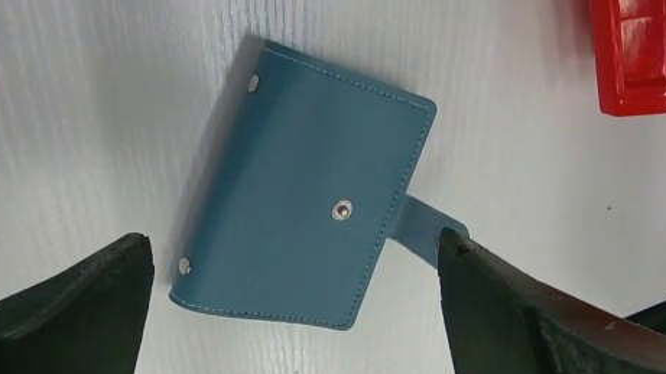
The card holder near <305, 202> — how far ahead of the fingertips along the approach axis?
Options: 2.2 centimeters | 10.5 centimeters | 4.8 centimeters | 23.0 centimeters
4.8 centimeters
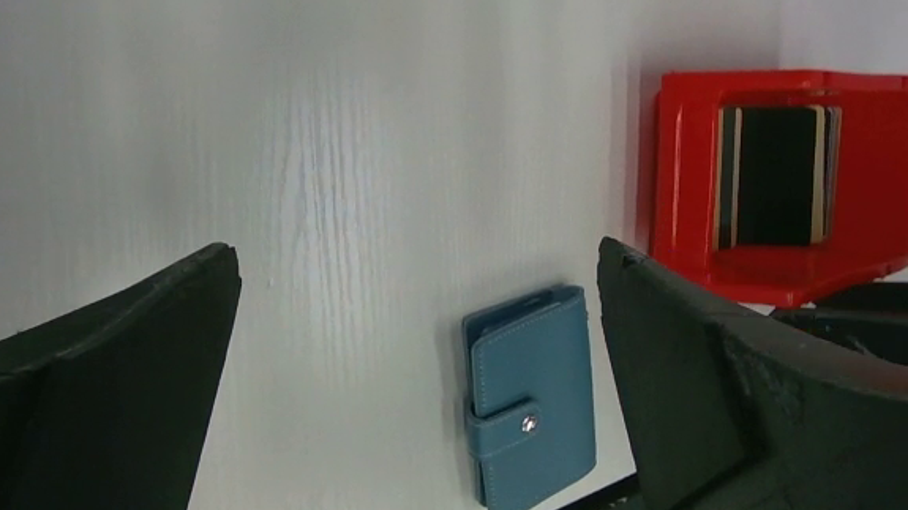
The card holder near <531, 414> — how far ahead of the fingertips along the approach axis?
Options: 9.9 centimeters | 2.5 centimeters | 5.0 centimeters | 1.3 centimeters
2.5 centimeters
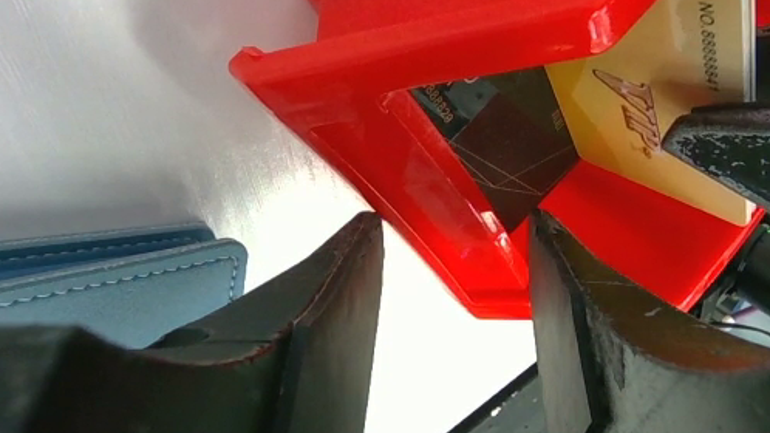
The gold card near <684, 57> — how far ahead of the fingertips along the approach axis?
1.4 centimeters
